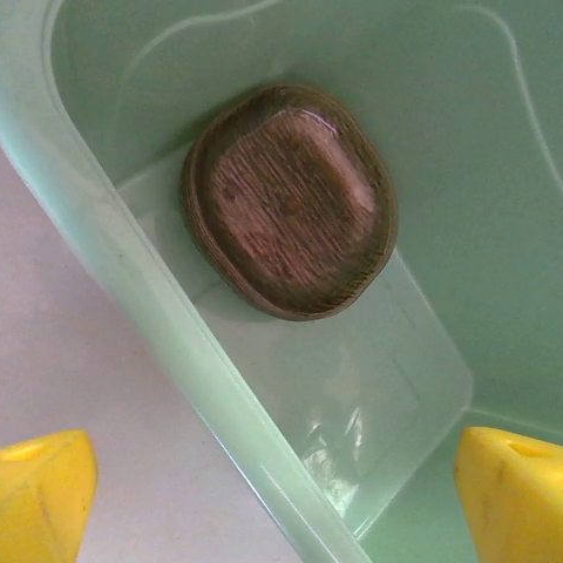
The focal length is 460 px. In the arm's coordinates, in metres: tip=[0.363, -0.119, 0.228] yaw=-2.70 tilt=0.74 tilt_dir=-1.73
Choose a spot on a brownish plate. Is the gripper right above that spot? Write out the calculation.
Brownish plate: at (291, 202)
Where the gripper would land: (249, 441)
Error right in the picture: about 0.100 m
Error up in the picture: about 0.115 m
Picture right, in the arm's axes = (cos(yaw), sin(yaw)) = (cos(-2.70), sin(-2.70)) = (-0.904, -0.427)
Picture up, in the arm's axes = (-sin(yaw), cos(yaw)) = (0.427, -0.904)
Move = error right * picture right + error up * picture up = 0.100 * (-0.904, -0.427) + 0.115 * (0.427, -0.904) = (-0.041, -0.147) m
New position = tip + move = (0.363, -0.119) + (-0.041, -0.147) = (0.322, -0.266) m
Distance to move = sqrt((-0.041)^2 + (-0.147)^2) = 0.153 m
Lined up (within 0.02 m)? 0.153 >= 0.02, so no
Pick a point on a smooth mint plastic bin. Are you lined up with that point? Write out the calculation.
Smooth mint plastic bin: at (496, 106)
Where the gripper would land: (249, 441)
Error right in the picture: about 0.182 m
Error up in the picture: about 0.156 m
Picture right, in the arm's axes = (cos(yaw), sin(yaw)) = (cos(-2.70), sin(-2.70)) = (-0.904, -0.427)
Picture up, in the arm's axes = (-sin(yaw), cos(yaw)) = (0.427, -0.904)
Move = error right * picture right + error up * picture up = 0.182 * (-0.904, -0.427) + 0.156 * (0.427, -0.904) = (-0.098, -0.219) m
New position = tip + move = (0.363, -0.119) + (-0.098, -0.219) = (0.265, -0.338) m
Distance to move = sqrt((-0.098)^2 + (-0.219)^2) = 0.240 m
Lined up (within 0.02 m)? 0.240 >= 0.02, so no
